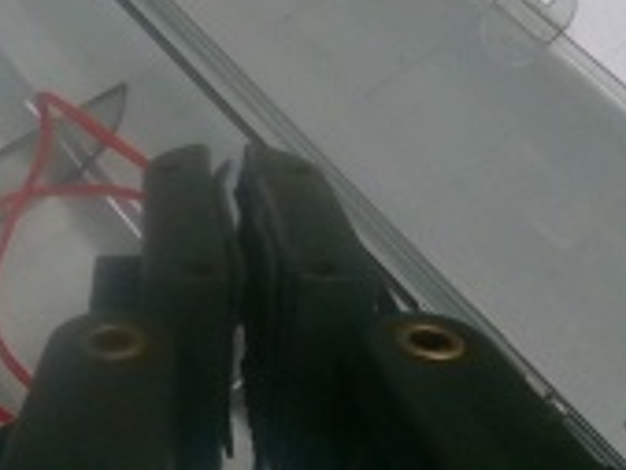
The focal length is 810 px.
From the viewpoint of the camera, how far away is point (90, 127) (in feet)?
0.524

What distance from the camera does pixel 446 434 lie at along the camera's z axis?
64 mm

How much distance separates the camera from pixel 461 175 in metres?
0.203

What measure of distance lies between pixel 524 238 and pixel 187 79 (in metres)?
0.095

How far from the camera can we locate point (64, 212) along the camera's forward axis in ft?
0.530

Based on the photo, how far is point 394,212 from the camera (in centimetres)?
19.2

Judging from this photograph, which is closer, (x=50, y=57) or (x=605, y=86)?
(x=50, y=57)

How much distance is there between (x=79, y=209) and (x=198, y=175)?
2.84 inches

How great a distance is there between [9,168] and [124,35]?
1.51 inches

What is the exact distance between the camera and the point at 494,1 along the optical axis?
235 mm

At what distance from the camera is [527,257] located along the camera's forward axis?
0.197 metres

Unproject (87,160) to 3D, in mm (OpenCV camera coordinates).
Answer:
(-45, -15, 157)

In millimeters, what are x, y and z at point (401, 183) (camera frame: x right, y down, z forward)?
(20, -12, 196)

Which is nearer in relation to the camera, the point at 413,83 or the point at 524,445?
the point at 524,445

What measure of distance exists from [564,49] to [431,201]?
71mm

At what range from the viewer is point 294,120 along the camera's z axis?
0.195 meters

